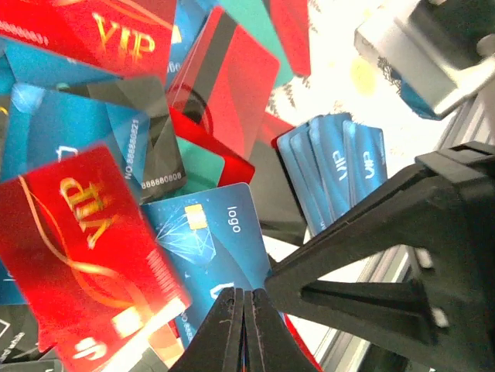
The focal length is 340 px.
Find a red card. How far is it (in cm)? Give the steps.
Position in the image: (86, 261)
Edges: (39, 168), (127, 345)
Size in pixels = √((127 − 39)² + (345 − 168)²) = 198 px
Physical size ≈ 8.2 cm
Depth = focal length × physical size ÷ size in pixels = 340 × 8.2 ÷ 198 = 14.1 cm
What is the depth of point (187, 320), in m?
0.15
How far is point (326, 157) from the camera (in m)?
0.24
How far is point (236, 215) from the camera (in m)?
0.14
